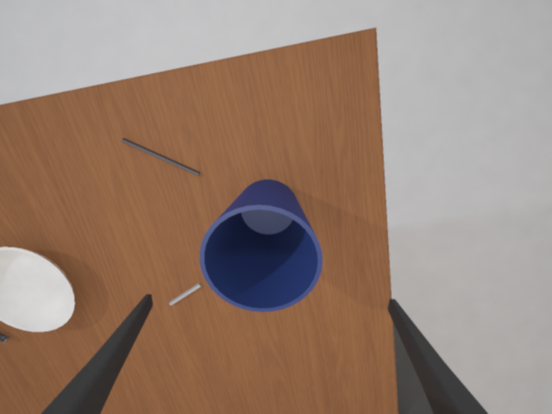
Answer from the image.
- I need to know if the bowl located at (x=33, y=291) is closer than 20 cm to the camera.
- nope
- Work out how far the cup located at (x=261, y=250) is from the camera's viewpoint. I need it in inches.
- Roughly 10.5 in from the viewpoint.
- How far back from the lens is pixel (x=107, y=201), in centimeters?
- It's 28.5 cm away.
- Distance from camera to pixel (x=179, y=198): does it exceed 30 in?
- nope
